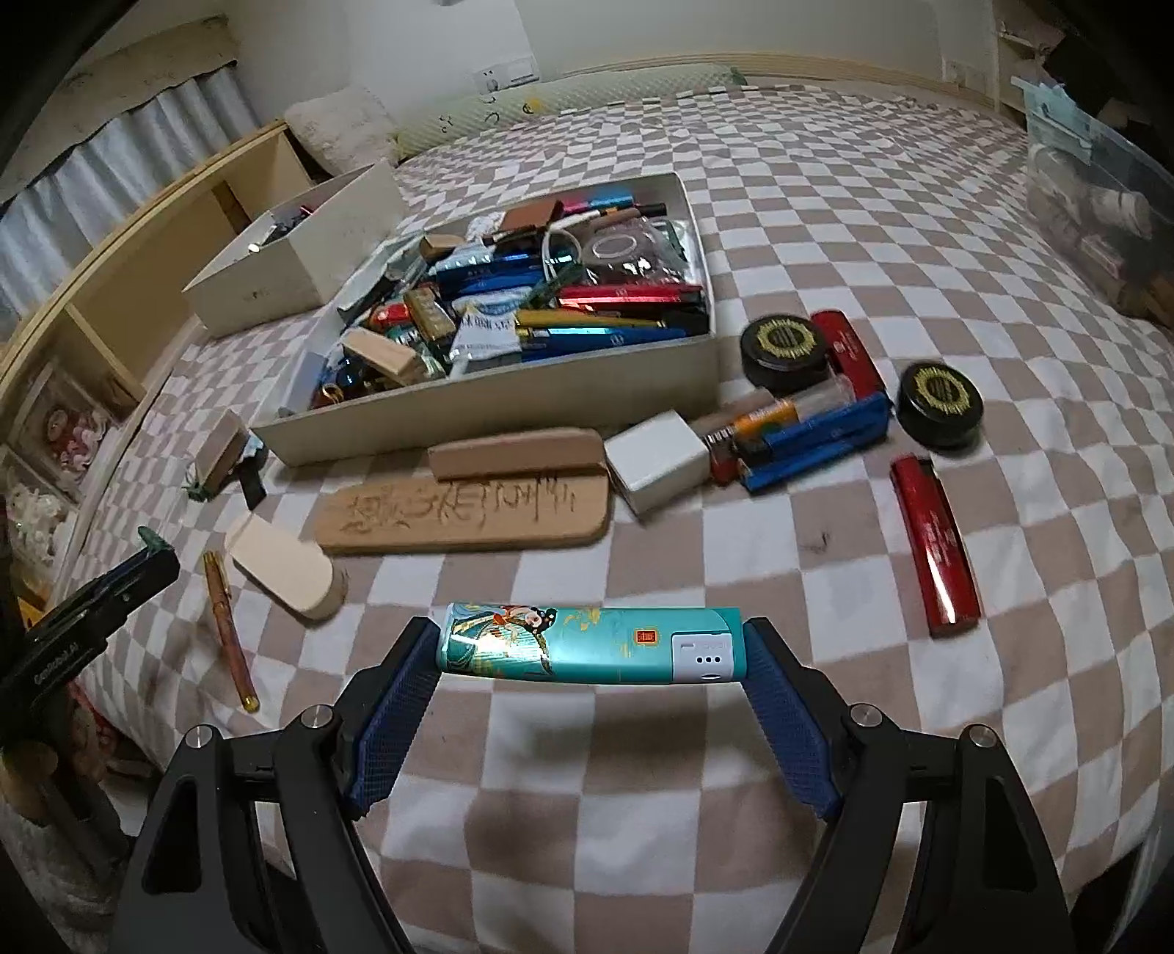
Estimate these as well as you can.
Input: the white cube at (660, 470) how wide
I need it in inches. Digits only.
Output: 1.6
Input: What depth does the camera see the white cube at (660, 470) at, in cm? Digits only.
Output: 18.6
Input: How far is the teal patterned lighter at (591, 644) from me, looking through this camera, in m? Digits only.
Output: 0.103
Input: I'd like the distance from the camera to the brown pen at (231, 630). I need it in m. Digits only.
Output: 0.201
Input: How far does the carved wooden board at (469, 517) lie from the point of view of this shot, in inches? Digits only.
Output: 8.2
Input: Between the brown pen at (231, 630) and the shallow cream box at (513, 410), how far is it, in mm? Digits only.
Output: 218
